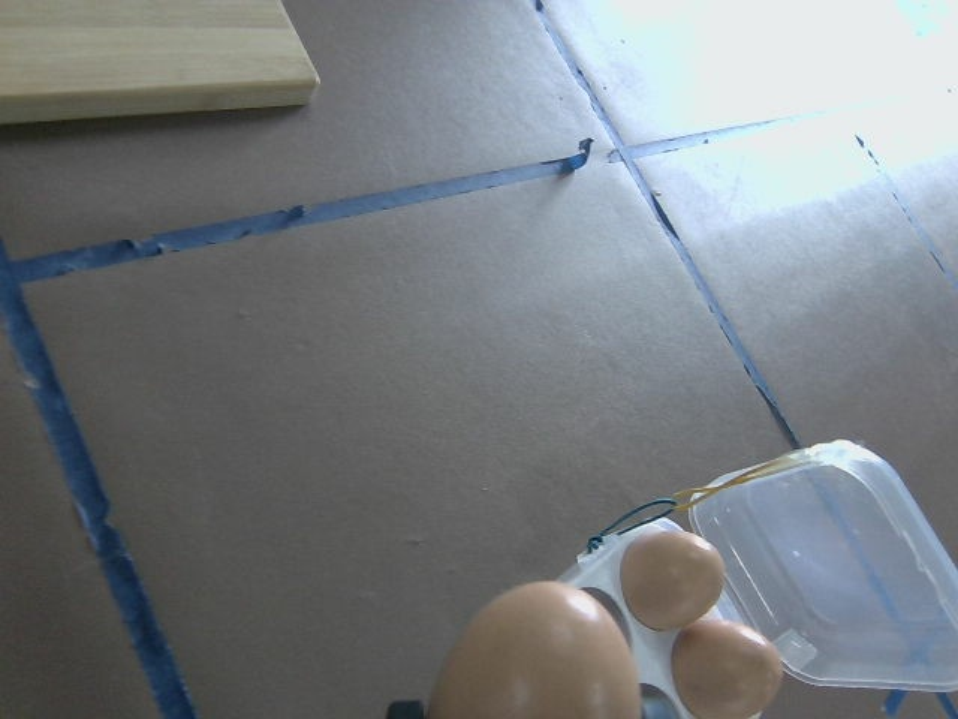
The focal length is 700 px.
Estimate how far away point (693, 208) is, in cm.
53.5
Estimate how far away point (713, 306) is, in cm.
49.5
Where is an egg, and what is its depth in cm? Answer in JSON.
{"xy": [544, 655], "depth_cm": 15.1}
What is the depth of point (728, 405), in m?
0.457
